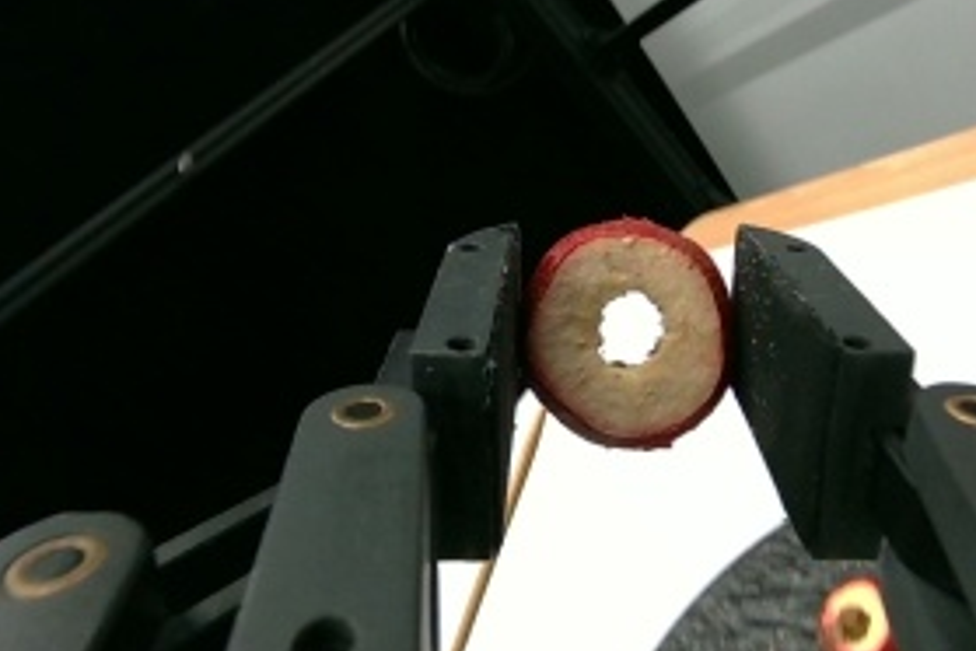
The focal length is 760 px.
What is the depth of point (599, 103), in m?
1.634
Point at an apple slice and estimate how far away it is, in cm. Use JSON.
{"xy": [627, 400], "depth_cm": 10.5}
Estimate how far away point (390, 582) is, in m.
0.051
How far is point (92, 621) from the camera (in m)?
0.050
